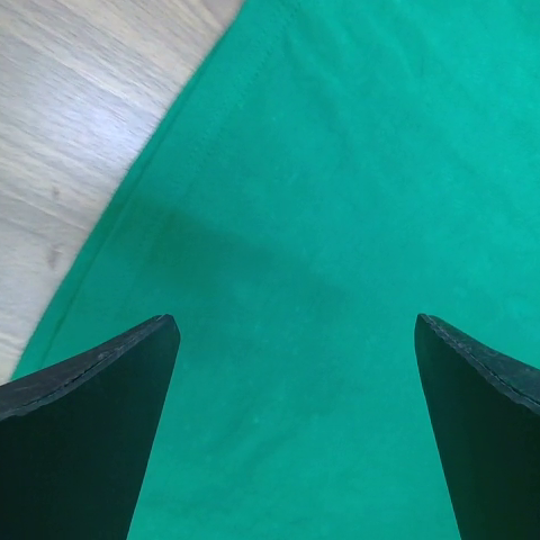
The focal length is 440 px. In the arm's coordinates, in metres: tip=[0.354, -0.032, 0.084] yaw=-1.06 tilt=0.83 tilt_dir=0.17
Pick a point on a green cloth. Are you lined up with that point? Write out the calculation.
Green cloth: pixel (366, 165)
Going straight down, the gripper lands at: (251, 293)
Error right in the picture: about 0.060 m
Error up in the picture: about 0.063 m
Picture right, in the arm's axes = (cos(yaw), sin(yaw)) = (cos(-1.06), sin(-1.06)) = (0.489, -0.872)
Picture up, in the arm's axes = (-sin(yaw), cos(yaw)) = (0.872, 0.489)
Move = error right * picture right + error up * picture up = 0.060 * (0.489, -0.872) + 0.063 * (0.872, 0.489) = (0.084, -0.022) m
Goal = tip + move = (0.354, -0.032) + (0.084, -0.022) = (0.438, -0.054) m
Distance to move = sqrt(0.084^2 + (-0.022)^2) = 0.087 m
Lined up (within 0.02 m)? 0.087 >= 0.02, so no
